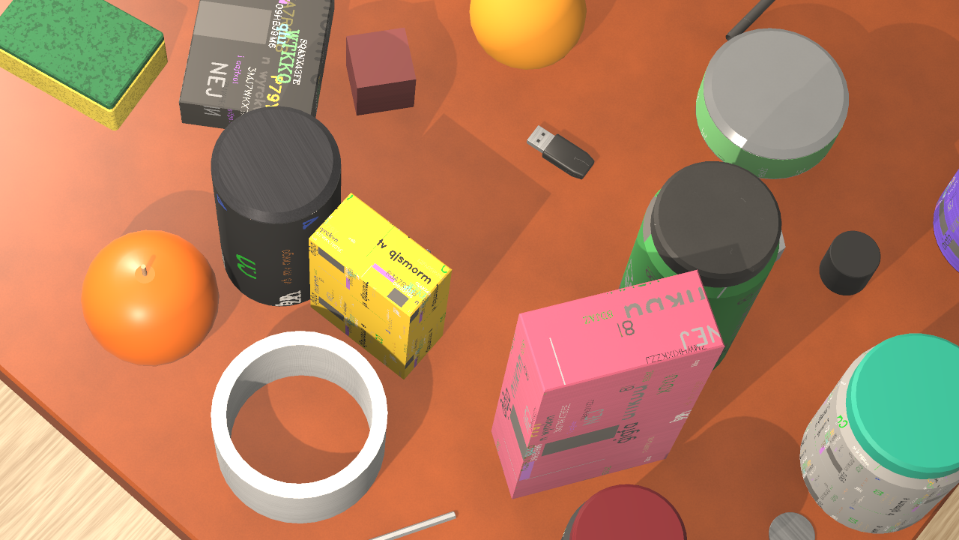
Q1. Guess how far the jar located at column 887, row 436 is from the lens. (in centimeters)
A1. 98 cm

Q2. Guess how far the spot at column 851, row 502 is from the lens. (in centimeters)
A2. 103 cm

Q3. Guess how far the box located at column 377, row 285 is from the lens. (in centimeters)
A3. 100 cm

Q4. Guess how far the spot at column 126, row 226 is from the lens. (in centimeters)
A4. 111 cm

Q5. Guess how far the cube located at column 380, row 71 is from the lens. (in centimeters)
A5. 112 cm

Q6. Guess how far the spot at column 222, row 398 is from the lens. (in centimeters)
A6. 103 cm

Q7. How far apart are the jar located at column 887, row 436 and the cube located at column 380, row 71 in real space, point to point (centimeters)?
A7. 36 cm

